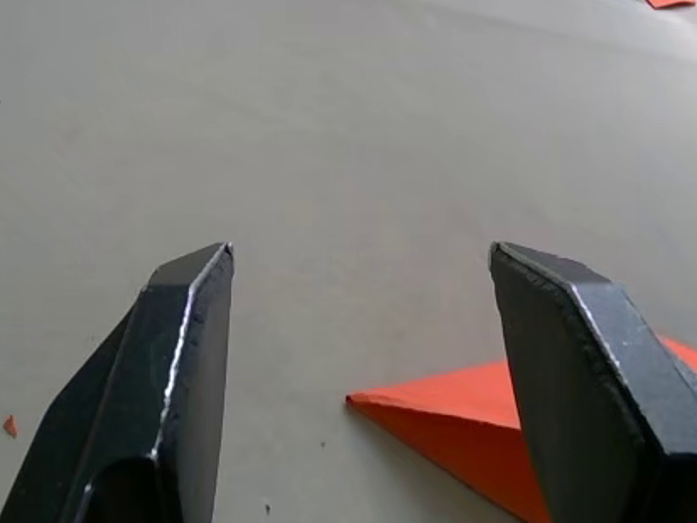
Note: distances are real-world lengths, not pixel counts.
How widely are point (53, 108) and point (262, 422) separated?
8.9 cm

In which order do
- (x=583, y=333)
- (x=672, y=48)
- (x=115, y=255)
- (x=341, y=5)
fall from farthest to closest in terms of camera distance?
(x=672, y=48)
(x=341, y=5)
(x=115, y=255)
(x=583, y=333)

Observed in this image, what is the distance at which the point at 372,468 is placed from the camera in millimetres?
160

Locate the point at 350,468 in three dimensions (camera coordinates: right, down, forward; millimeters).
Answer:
(0, 48, 157)

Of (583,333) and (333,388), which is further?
(333,388)

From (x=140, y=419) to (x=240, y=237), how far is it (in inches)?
4.37

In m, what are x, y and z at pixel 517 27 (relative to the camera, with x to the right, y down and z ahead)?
(0.088, -0.123, 0.347)

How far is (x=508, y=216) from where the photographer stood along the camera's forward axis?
24.7 centimetres

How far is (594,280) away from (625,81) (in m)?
0.366

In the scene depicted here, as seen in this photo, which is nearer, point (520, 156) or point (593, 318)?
point (593, 318)

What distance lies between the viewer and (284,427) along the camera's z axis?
0.151 meters

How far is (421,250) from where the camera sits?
0.685ft

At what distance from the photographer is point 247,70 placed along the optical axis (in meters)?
0.203

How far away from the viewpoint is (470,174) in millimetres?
247

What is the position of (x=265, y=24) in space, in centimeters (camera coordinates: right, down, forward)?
(-2.8, -8.1, 22.1)

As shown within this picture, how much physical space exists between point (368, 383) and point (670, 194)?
248 mm

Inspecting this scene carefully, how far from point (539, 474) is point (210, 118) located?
0.440 feet

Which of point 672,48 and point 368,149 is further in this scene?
point 672,48

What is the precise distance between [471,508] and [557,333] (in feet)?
0.362

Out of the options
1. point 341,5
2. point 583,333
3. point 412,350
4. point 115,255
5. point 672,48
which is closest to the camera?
point 583,333

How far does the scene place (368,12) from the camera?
265 mm

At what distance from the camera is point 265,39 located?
21.7 cm

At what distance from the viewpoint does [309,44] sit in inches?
9.03
